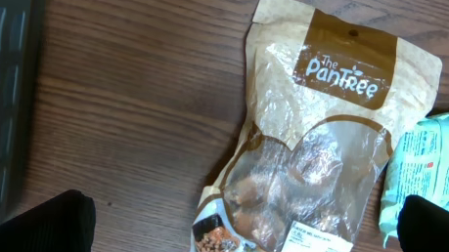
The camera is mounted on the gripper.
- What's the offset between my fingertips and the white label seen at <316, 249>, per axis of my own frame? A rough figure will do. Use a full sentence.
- Your fingertips get to the white label seen at <316, 249> if you move the hand 6 centimeters right, 14 centimeters down and 10 centimeters forward.
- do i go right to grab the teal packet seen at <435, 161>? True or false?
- true
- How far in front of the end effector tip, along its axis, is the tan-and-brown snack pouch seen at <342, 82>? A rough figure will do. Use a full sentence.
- The gripper's remaining advance to be level with the tan-and-brown snack pouch seen at <342, 82> is 14 centimeters.
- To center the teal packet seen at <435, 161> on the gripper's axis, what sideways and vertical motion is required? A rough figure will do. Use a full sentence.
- To line the gripper up with the teal packet seen at <435, 161> in its own frame, it should move 16 centimeters right and 9 centimeters down.
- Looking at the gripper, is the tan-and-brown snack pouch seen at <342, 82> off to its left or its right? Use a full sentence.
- Horizontally, the tan-and-brown snack pouch seen at <342, 82> is offset from the gripper to the right.
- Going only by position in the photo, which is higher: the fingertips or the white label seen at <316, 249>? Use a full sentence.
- The fingertips are higher in the photo.
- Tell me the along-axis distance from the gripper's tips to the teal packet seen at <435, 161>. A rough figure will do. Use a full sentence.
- The axial distance from the jaws to the teal packet seen at <435, 161> is 13 centimeters.
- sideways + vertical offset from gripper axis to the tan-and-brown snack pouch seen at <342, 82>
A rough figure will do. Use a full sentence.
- In the gripper frame, pointing the fingers straight at the tan-and-brown snack pouch seen at <342, 82> calls for a shift of 7 centimeters right and 2 centimeters down.
